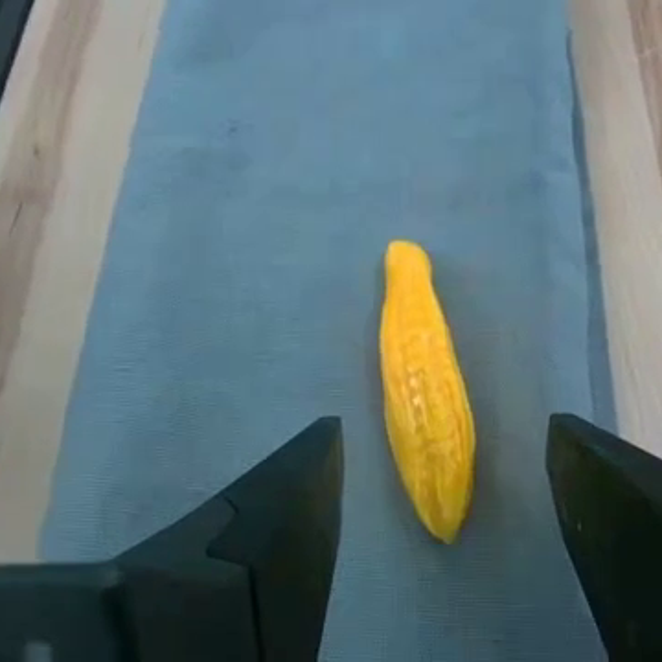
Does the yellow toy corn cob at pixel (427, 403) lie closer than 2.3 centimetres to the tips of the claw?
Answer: yes
